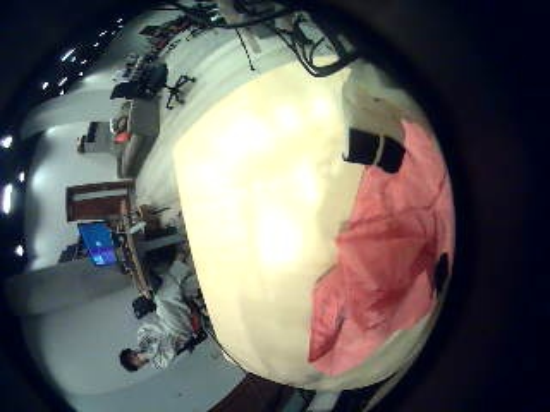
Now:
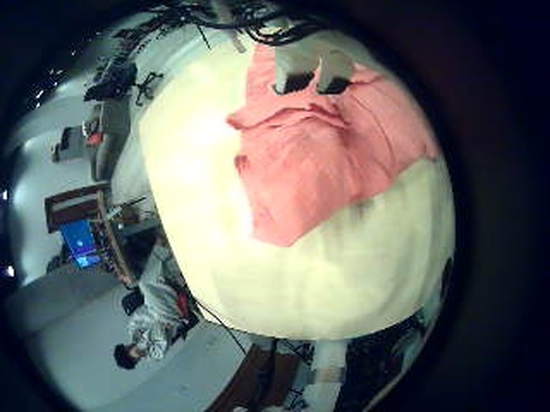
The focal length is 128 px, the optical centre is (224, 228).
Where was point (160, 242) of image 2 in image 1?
[181, 257]
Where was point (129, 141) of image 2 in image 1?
[158, 144]
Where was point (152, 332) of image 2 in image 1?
[161, 344]
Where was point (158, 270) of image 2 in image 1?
[177, 289]
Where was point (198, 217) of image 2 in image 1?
[246, 301]
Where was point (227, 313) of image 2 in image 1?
[250, 365]
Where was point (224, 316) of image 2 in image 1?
[245, 365]
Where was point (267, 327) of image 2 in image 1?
[283, 380]
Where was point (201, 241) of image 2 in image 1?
[244, 318]
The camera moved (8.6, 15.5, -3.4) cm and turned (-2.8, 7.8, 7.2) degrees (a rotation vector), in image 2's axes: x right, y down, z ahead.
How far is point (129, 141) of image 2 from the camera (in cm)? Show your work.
Match in image 1: (158, 144)
Lens distortion: too large to triangulate
Estimated depth ≈ 179.0 cm
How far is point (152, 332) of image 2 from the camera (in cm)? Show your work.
Match in image 1: (161, 344)
Lens distortion: too large to triangulate
Estimated depth ≈ 79.0 cm
